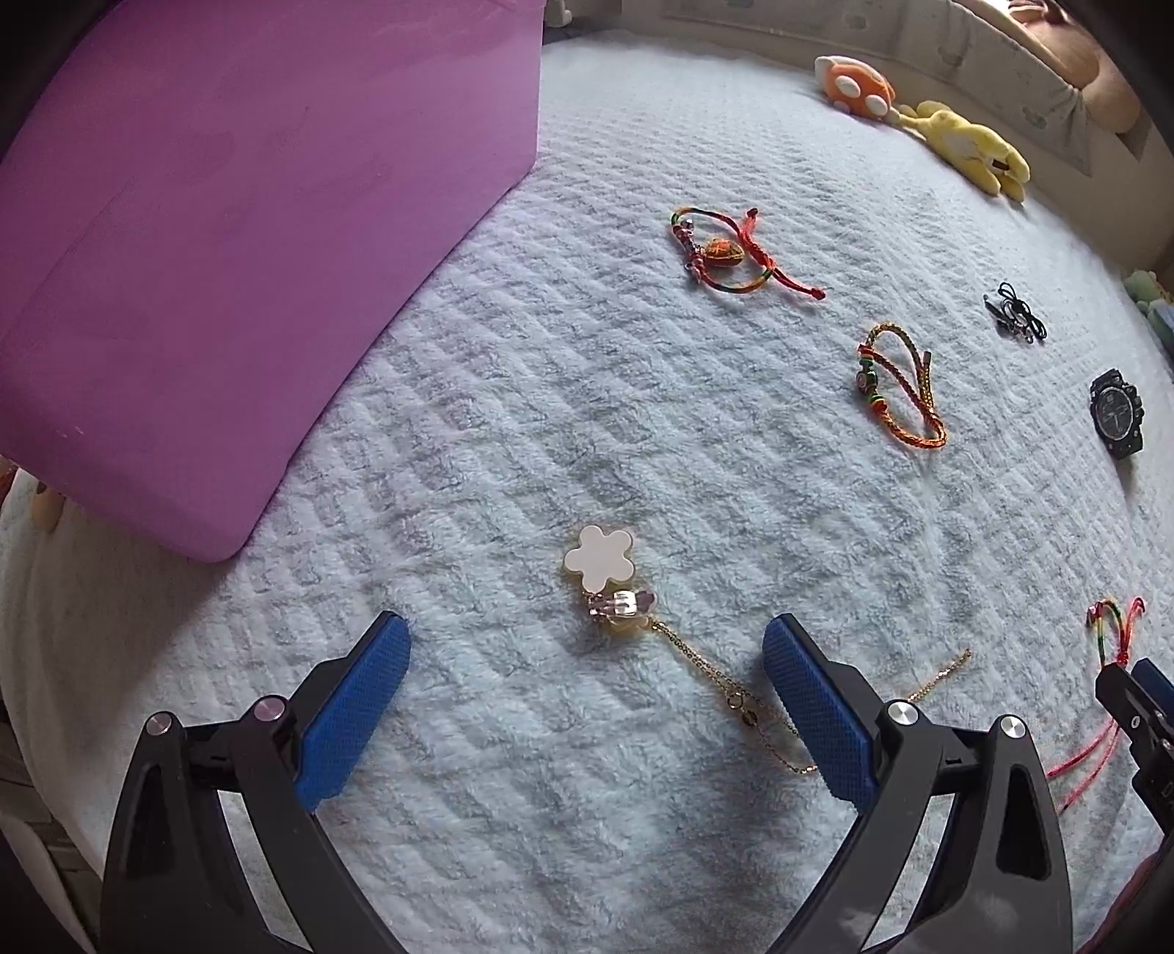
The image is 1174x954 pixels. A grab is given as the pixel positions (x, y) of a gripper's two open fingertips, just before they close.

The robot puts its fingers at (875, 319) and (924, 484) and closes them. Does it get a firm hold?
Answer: Yes

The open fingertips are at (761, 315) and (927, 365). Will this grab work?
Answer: No

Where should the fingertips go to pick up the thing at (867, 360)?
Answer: [[867, 321], [925, 478]]

